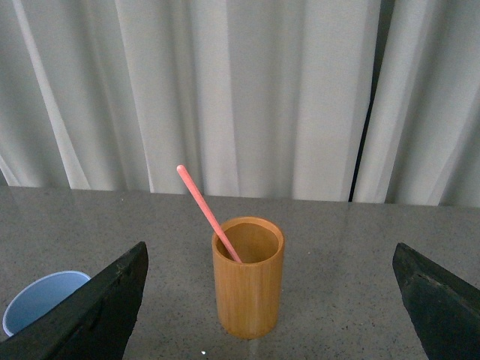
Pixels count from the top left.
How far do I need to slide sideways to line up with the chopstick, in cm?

Left 4.6 cm

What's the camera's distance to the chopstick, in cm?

32.0 cm

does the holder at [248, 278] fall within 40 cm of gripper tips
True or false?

True

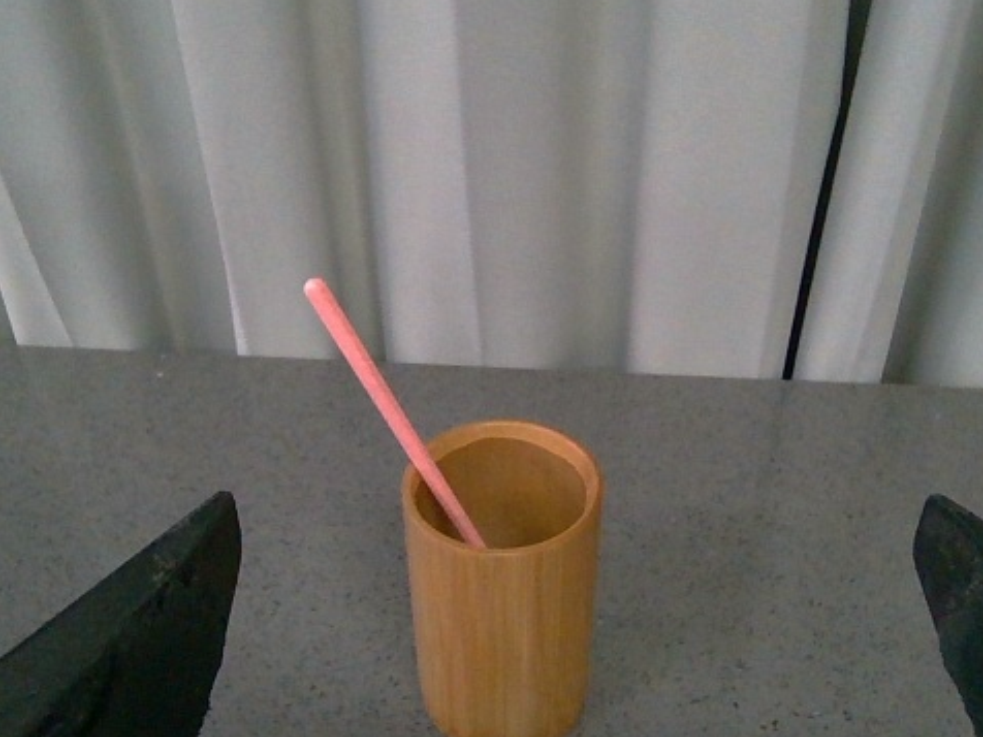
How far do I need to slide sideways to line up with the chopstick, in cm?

Left 5.0 cm

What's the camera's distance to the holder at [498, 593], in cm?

30.4 cm

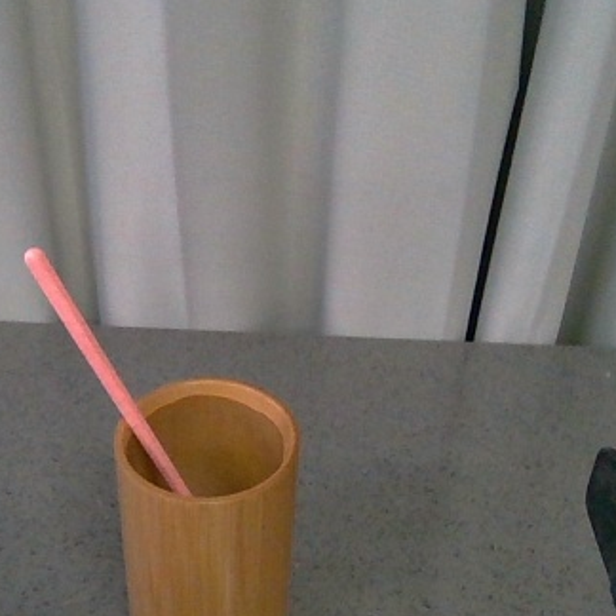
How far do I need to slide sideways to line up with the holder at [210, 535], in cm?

Left 0.5 cm

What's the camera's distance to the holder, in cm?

30.3 cm

